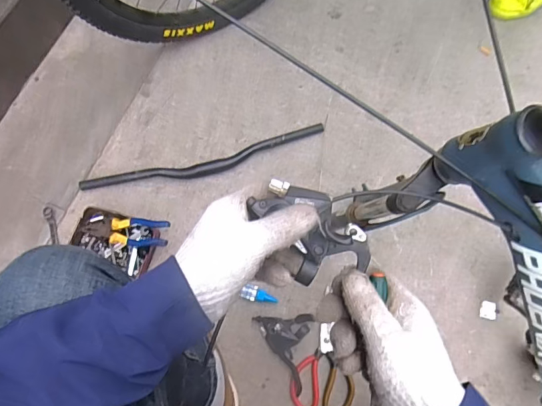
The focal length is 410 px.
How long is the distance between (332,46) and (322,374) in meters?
0.761

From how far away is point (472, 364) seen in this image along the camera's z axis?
80.0 centimetres

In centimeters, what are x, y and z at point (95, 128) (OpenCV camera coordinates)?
(-40.3, -17.1, 93.3)

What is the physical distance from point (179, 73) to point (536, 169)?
2.627 feet

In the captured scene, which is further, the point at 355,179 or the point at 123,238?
the point at 355,179

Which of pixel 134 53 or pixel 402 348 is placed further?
pixel 134 53

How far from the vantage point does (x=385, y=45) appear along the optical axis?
101.7 centimetres

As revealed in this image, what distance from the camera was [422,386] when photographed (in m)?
0.306

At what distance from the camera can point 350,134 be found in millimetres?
950

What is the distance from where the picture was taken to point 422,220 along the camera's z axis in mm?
891

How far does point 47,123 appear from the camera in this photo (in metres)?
0.947

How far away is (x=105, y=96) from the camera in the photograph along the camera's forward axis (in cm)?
95.7

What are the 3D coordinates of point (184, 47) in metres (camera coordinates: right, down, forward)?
(-0.211, -0.378, 0.992)

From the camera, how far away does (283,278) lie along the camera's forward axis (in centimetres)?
36.0

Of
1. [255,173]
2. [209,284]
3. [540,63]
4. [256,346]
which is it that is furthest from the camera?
[540,63]

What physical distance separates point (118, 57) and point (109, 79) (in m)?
0.065

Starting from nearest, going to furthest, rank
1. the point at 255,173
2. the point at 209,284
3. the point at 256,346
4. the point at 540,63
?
the point at 209,284
the point at 256,346
the point at 255,173
the point at 540,63

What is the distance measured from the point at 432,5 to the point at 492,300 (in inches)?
28.99

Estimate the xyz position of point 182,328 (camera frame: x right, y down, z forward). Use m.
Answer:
(-0.068, 0.096, 0.314)

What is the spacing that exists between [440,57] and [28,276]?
100.3 centimetres

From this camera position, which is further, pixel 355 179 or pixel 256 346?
pixel 355 179

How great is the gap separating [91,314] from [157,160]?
645 mm

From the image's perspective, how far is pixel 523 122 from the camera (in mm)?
364
